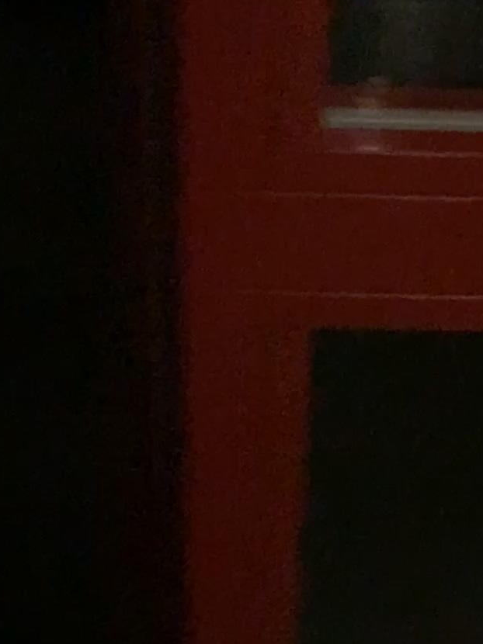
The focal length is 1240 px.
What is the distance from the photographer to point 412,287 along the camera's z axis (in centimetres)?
53

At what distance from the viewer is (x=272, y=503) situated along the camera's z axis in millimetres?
613

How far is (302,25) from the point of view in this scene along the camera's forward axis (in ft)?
1.50

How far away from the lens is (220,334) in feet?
1.80

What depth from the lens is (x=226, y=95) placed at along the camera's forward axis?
48 centimetres

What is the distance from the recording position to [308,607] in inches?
67.9

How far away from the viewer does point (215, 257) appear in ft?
1.72
